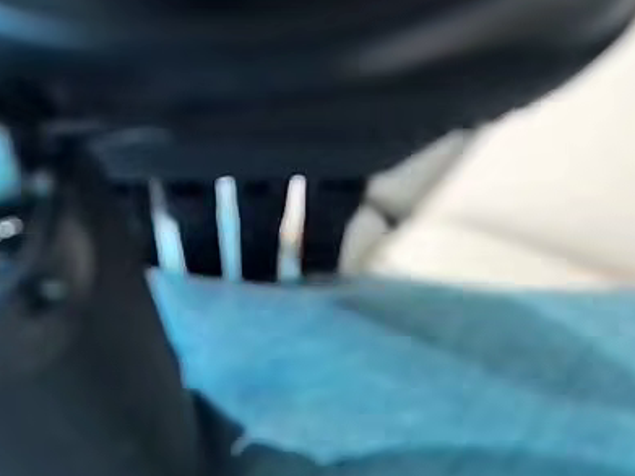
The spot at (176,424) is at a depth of 8 centimetres.
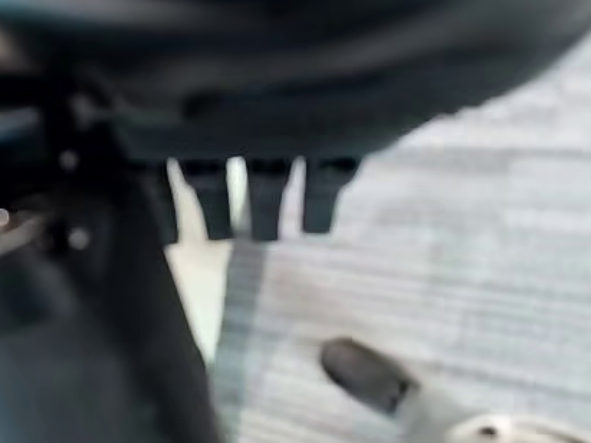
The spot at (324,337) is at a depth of 63 centimetres.
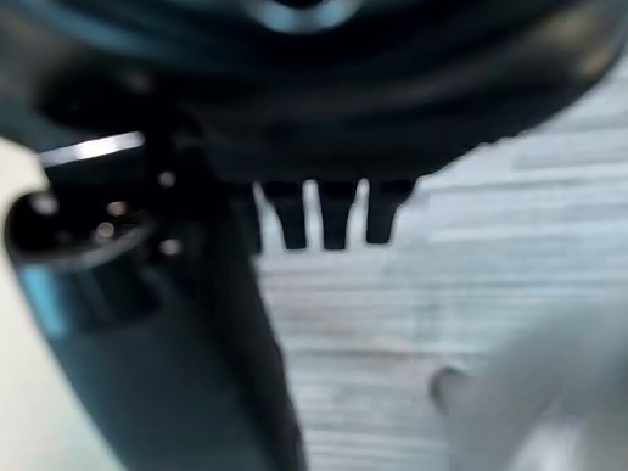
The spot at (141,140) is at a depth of 6 centimetres.
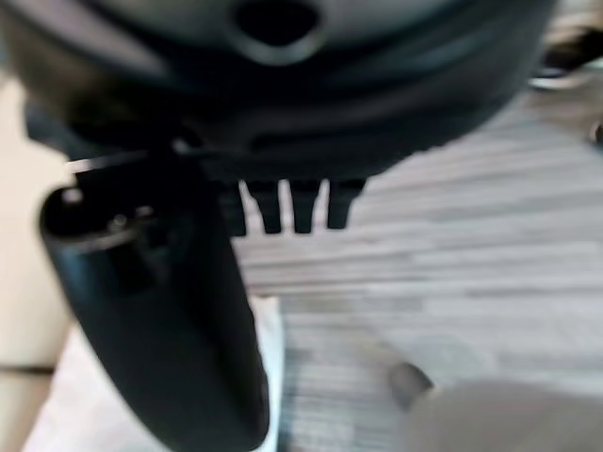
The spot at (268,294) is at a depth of 70 centimetres.
